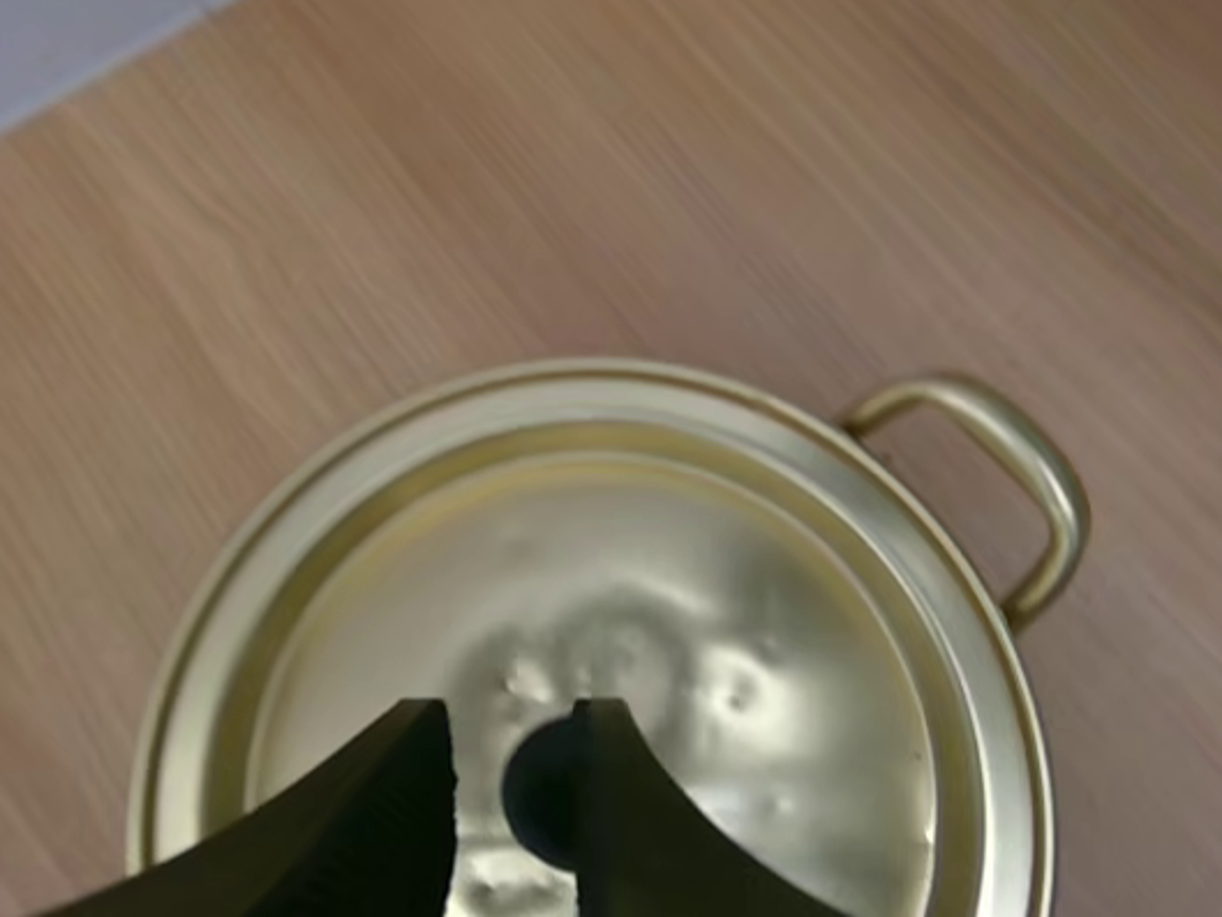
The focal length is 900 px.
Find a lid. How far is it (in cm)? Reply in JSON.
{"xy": [548, 534], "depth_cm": 19.0}
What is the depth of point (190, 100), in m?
0.31
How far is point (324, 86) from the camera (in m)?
0.31
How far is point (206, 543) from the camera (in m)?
0.26
